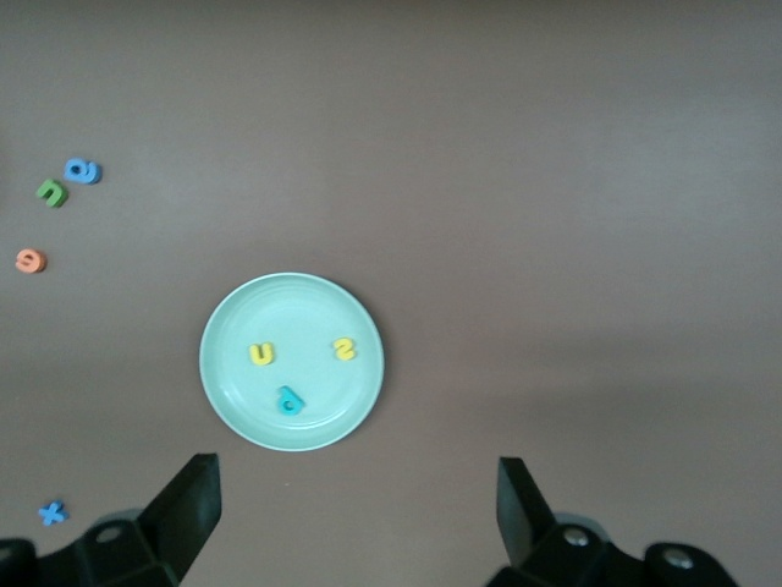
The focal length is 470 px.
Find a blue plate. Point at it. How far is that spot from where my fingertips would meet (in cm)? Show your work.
Where the fingertips would meet: pixel (362, 467), depth ≈ 16.4 cm
Blue plate: pixel (291, 347), depth ≈ 53.1 cm
Ahead = object depth - fingertip depth = 53.1 - 16.4 = 36.7 cm
Right of the fingertips ≈ -10.4 cm
Down from the fingertips ≈ -0.1 cm
Distance = √(ahead² + right² + down²) = √(36.7² + (-10.4)² + (-0.1)²) = 38.1 cm
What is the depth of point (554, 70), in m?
0.501
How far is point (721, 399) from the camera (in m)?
0.535
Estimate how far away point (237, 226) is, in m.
0.522
